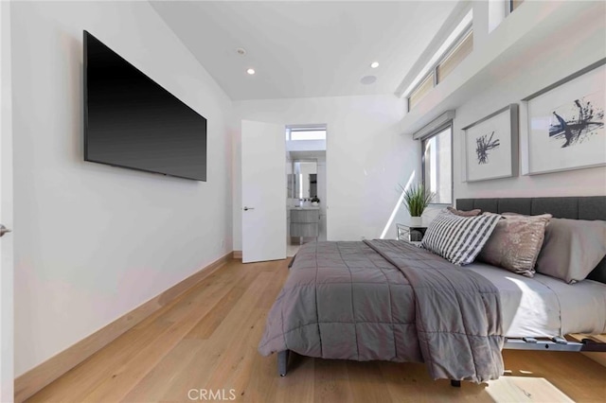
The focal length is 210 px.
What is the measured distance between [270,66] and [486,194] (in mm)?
2988

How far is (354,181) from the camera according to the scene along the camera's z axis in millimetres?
3766

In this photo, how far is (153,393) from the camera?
112 centimetres

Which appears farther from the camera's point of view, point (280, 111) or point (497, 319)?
point (280, 111)

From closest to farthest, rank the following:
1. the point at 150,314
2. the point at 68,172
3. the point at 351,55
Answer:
the point at 68,172
the point at 150,314
the point at 351,55

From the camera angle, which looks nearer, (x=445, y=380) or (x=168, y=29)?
(x=445, y=380)

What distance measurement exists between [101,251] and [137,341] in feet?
2.34

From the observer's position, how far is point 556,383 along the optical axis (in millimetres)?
1164

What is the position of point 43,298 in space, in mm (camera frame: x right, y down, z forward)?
(-1456, 544, 1179)

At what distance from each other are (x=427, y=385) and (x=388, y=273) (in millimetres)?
610

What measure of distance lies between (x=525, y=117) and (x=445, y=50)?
1.42m

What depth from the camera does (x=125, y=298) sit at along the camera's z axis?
5.50 feet

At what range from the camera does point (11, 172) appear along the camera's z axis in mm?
998

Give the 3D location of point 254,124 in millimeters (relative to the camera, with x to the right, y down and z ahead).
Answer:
(-815, -1290, 3518)

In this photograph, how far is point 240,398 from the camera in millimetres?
1093

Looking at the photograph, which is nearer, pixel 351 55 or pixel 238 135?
pixel 351 55

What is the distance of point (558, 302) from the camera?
1.08 m

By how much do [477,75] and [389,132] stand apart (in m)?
1.86

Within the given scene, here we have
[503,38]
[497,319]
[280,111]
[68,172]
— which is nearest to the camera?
[497,319]

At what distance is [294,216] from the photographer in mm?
5059

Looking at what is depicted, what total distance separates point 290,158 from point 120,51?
12.6ft

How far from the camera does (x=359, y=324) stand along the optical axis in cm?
114

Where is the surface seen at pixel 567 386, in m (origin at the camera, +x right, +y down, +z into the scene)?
(1.44, 1.01, 1.14)
